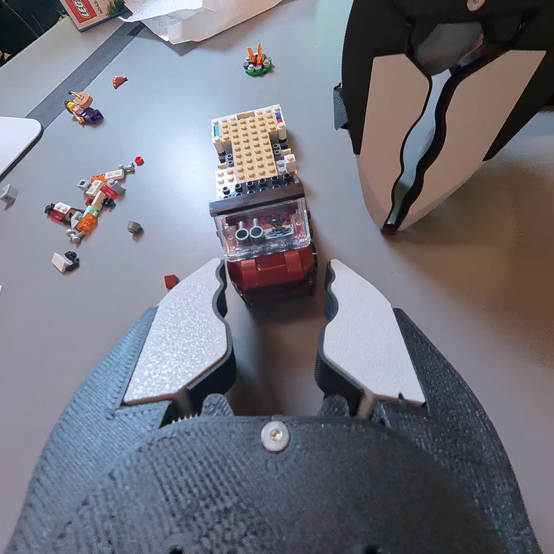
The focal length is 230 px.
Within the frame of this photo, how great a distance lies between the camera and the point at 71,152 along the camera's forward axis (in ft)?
0.815

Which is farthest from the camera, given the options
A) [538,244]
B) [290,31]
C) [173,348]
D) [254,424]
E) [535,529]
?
[290,31]

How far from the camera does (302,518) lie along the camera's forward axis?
40 millimetres

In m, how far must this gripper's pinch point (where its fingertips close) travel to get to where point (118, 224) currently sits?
0.151

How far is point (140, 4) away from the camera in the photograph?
14.14 inches

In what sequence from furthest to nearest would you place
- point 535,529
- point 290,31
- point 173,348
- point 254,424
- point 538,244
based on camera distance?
point 290,31 → point 538,244 → point 535,529 → point 173,348 → point 254,424

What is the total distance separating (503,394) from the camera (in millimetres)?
122

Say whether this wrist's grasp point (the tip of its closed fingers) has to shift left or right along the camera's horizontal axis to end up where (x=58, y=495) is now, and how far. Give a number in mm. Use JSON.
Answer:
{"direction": "left", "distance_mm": 41}

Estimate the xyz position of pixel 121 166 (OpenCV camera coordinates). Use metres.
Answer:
(-0.148, -0.106, 0.222)

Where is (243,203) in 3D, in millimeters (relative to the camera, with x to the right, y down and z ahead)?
(-16, -36, 116)

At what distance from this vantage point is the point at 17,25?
1278 millimetres

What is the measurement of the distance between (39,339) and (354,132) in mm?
246

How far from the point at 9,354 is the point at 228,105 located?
11.37 inches

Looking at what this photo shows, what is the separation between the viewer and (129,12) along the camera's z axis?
0.384m

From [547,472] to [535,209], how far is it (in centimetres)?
15.8

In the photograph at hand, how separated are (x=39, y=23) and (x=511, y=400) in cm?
237.2

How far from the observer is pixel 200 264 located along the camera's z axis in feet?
0.576

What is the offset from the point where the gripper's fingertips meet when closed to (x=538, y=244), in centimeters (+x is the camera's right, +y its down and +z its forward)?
(17.1, -1.2, 0.8)

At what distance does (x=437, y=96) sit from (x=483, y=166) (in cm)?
9.2

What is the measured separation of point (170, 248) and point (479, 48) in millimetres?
210

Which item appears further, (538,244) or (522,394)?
(538,244)

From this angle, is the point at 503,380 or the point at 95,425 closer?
the point at 95,425

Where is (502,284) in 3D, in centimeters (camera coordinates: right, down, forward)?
(14.0, 0.5, 14.5)

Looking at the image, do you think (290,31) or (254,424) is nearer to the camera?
(254,424)

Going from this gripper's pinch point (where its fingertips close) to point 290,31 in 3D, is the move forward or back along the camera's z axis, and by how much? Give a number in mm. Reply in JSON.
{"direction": "forward", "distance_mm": 155}

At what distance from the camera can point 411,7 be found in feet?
0.296

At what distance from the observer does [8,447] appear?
0.454 feet
